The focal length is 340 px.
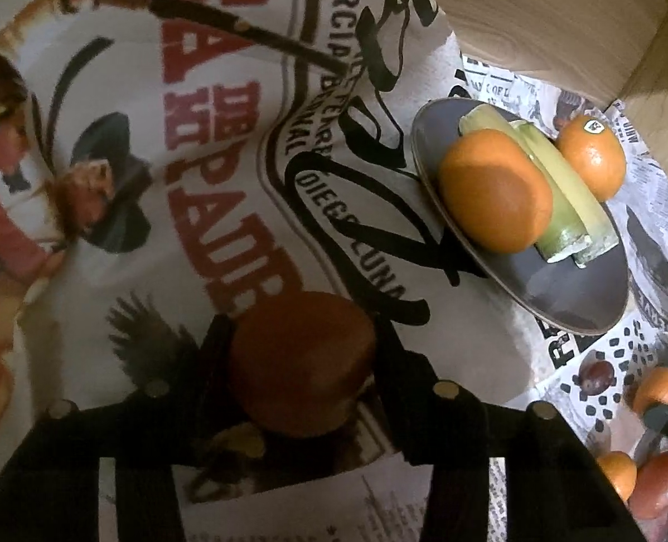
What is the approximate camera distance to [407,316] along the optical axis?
0.484 feet

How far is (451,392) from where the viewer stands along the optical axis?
0.260 ft

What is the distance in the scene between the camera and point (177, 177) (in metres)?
0.126

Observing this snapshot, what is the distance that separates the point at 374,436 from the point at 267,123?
0.436 feet

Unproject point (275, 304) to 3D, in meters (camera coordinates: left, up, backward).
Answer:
(0.017, -0.010, -0.098)

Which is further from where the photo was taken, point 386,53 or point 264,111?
point 386,53

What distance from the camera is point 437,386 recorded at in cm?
8.2

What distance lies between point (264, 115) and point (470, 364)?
14.0cm

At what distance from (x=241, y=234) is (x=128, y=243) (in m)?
0.050

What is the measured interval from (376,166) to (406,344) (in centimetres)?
10.4

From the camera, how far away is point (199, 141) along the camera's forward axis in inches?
4.64

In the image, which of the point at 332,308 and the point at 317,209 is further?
the point at 317,209

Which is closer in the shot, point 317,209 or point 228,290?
point 228,290

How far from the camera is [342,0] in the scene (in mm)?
103

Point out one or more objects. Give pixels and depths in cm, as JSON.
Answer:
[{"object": "dark orange fruit", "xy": [303, 368], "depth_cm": 8.9}]

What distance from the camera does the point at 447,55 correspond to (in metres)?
0.214

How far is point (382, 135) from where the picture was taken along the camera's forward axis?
19.7 centimetres

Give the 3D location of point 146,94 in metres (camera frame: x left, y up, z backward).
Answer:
(0.068, 0.064, -0.099)
